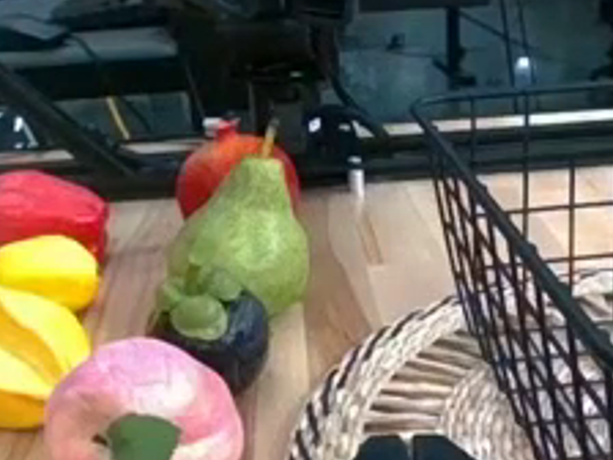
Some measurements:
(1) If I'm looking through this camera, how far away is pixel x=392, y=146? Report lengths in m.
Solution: around 0.781 meters
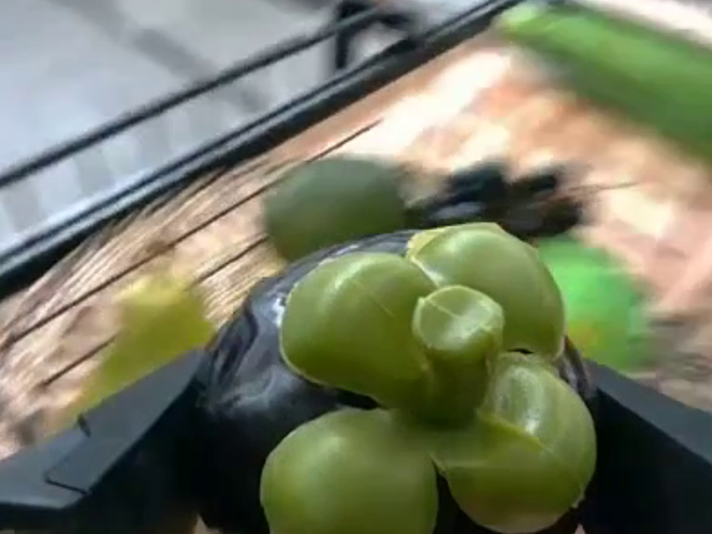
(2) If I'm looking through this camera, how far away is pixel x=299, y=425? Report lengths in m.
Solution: around 0.077 meters
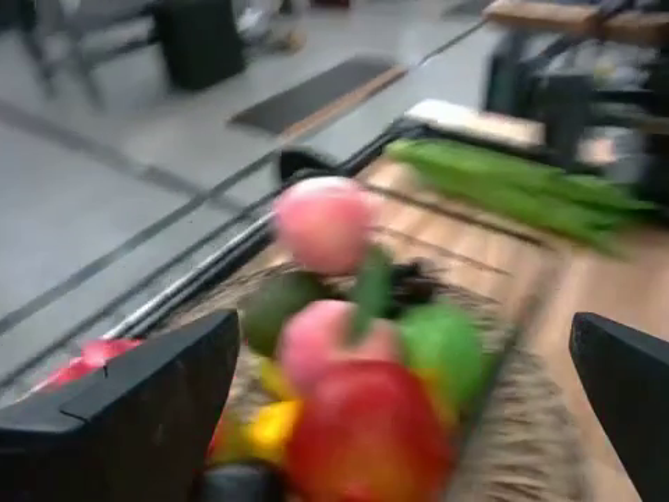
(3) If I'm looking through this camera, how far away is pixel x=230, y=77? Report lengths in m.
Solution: around 3.286 meters
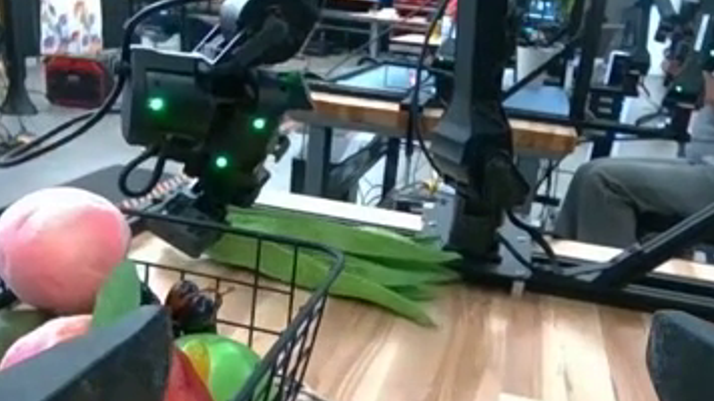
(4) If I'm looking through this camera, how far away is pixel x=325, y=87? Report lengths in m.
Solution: around 1.710 meters
